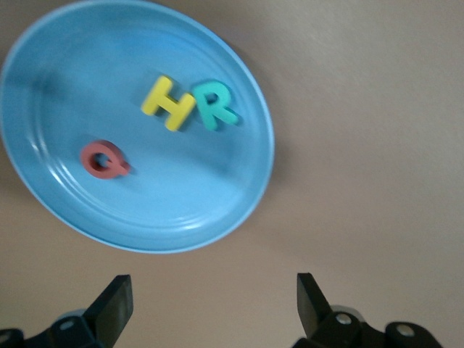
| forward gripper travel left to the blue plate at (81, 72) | 5 centimeters |
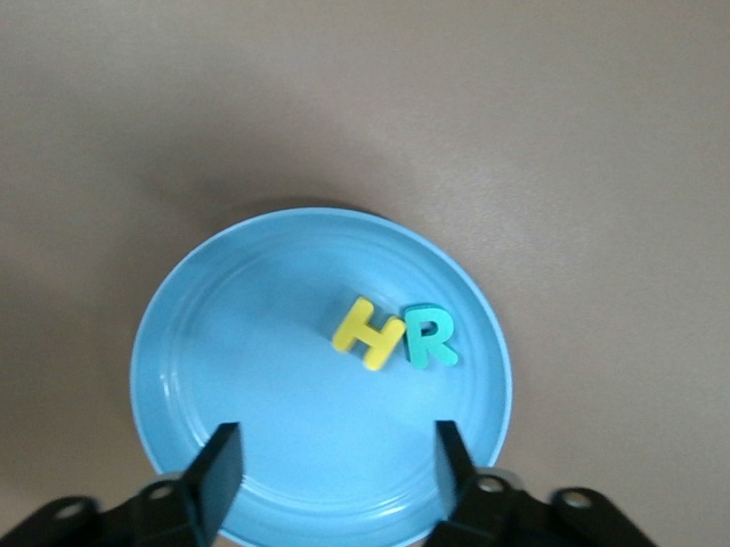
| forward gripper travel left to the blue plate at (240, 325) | 8 centimeters |
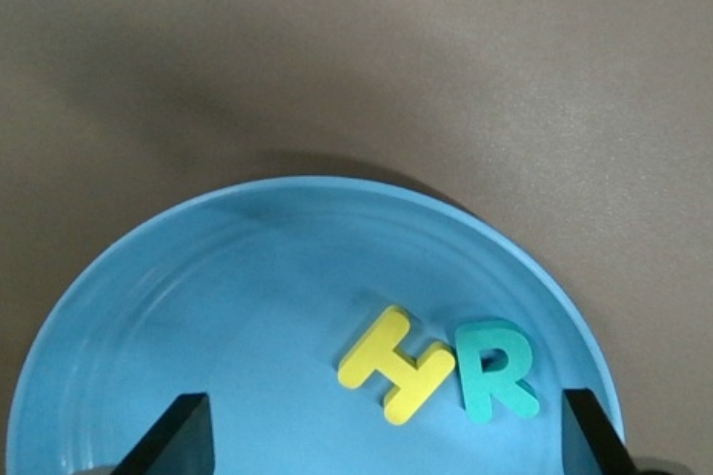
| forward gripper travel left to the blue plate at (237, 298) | 4 centimeters |
